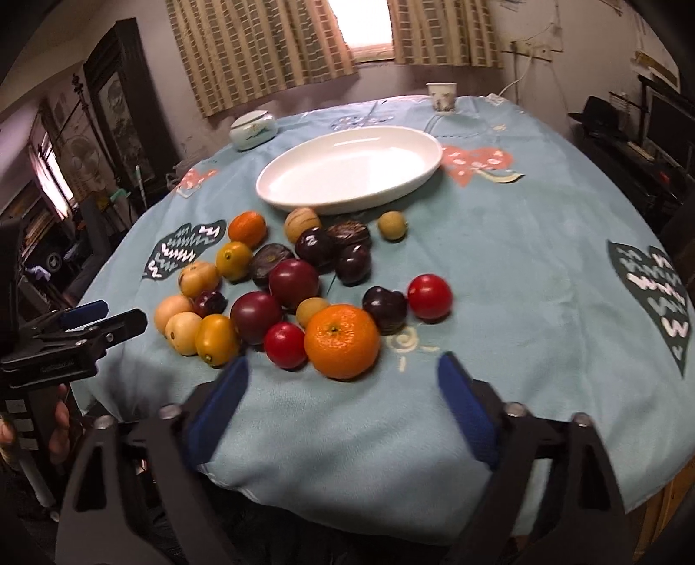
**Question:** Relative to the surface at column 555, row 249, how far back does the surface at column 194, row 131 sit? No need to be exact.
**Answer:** around 1117 millimetres

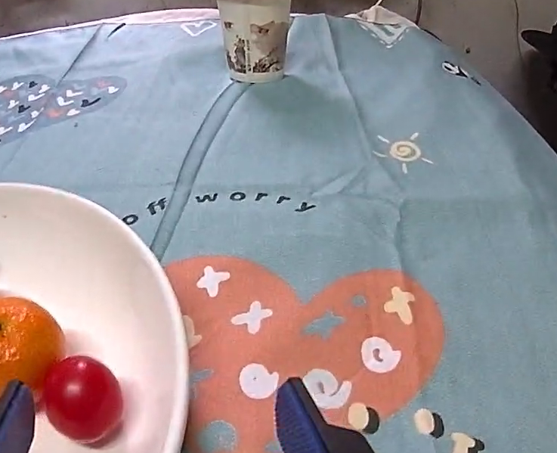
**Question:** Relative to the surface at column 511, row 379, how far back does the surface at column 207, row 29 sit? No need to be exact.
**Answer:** around 328 millimetres

